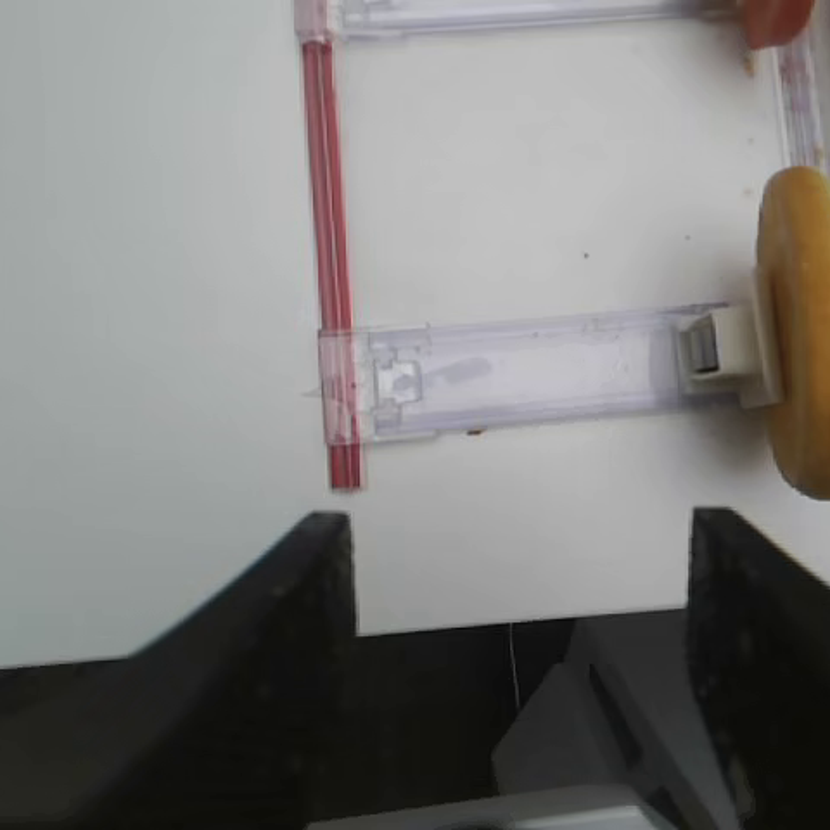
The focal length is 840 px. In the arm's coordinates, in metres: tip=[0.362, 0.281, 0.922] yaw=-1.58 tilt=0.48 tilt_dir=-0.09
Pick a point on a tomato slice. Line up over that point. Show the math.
Tomato slice: at (766, 26)
Where the gripper would land: (496, 506)
Offset right in the picture: about 0.085 m
Offset up in the picture: about 0.152 m
Picture right, in the arm's axes = (cos(yaw), sin(yaw)) = (cos(-1.58), sin(-1.58)) = (-0.009, -1.000)
Picture up, in the arm's axes = (-sin(yaw), cos(yaw)) = (1.000, -0.009)
Move = offset right * picture right + offset up * picture up = 0.085 * (-0.009, -1.000) + 0.152 * (1.000, -0.009) = (0.151, -0.086) m
Target = tip + move = (0.362, 0.281) + (0.151, -0.086) = (0.513, 0.195) m
Distance to move = sqrt(0.151^2 + (-0.086)^2) = 0.174 m
Lined up to begin with (within 0.02 m)? 0.174 >= 0.02, so no
